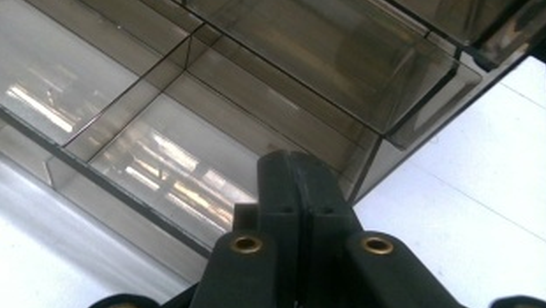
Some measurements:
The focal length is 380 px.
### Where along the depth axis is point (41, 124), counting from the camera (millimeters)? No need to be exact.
About 121 millimeters.

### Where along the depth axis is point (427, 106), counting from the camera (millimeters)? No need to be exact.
About 104 millimeters.

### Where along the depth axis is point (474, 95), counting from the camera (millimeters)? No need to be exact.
About 97 millimeters.

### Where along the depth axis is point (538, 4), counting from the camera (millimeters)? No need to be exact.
About 82 millimeters.

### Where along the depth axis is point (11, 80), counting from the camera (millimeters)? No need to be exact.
About 125 millimeters.

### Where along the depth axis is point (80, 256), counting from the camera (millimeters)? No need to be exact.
About 104 millimeters.

